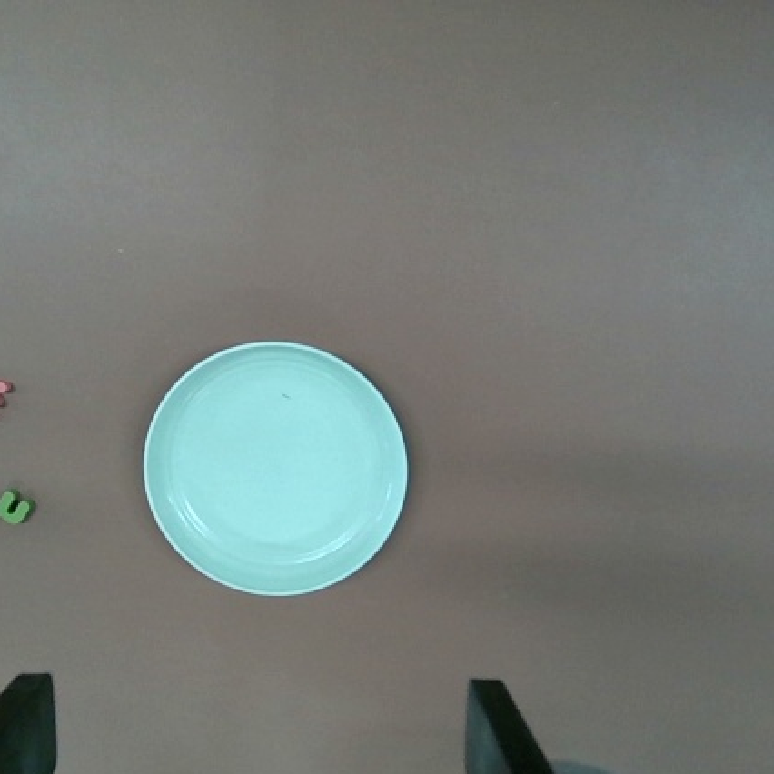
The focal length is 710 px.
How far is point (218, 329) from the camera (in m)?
0.531
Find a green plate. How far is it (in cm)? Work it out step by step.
Pixel: (275, 467)
Opposite edges: (144, 469), (407, 469)
Apparent size = 407 - 144 = 263 px
Physical size ≈ 19.9 cm
Distance from the camera = focal length * physical size / apparent size = 710 * 19.9 / 263 = 53.7 cm
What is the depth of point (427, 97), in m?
0.486
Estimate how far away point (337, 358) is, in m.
0.506
